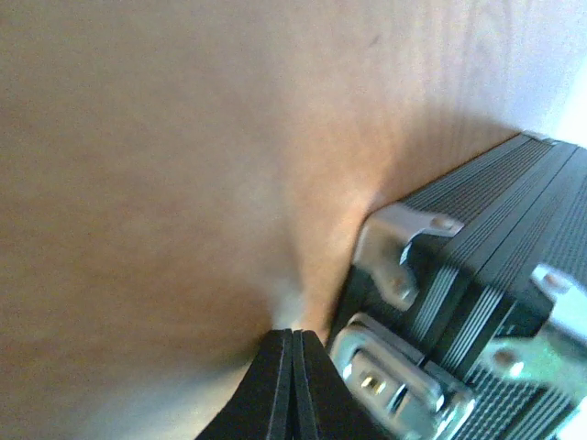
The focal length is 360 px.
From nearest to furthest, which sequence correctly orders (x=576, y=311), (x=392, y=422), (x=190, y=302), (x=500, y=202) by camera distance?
(x=190, y=302)
(x=576, y=311)
(x=392, y=422)
(x=500, y=202)

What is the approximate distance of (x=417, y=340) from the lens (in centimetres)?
10.3

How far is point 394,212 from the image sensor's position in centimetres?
10.7

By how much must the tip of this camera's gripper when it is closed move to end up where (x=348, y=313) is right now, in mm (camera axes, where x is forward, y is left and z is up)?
(22, -18, 4)

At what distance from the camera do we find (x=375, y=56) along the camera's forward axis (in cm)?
6.6

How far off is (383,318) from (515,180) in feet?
0.298

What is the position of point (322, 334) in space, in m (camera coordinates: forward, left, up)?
(0.122, -0.011, -0.038)

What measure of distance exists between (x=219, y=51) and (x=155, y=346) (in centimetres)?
4.7

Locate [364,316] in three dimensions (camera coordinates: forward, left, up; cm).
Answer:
(11.1, -2.3, -2.9)

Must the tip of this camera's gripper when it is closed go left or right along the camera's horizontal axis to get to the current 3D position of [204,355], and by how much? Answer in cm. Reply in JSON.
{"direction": "left", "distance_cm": 1.8}

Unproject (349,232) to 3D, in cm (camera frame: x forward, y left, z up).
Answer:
(9.9, -1.7, -0.3)

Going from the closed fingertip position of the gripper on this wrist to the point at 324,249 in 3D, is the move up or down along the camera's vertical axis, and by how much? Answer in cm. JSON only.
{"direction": "up", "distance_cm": 2.7}

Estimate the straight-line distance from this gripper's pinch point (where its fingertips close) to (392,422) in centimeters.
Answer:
3.8

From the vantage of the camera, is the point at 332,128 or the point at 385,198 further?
the point at 385,198

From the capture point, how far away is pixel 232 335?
76mm

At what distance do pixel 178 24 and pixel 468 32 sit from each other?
0.276 feet

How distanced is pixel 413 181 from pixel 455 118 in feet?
0.081

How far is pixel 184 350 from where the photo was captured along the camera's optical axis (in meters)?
0.066

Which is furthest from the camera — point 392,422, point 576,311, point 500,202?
point 500,202

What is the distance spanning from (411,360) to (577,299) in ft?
0.144

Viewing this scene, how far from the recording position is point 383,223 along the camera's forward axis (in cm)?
10.2

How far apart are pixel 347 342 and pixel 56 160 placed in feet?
0.309

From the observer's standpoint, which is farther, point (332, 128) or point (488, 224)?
point (488, 224)

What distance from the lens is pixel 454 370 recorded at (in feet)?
0.321

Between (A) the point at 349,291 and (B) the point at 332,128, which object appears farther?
(A) the point at 349,291

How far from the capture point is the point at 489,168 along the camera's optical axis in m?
0.157

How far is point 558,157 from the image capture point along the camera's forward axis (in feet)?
0.625
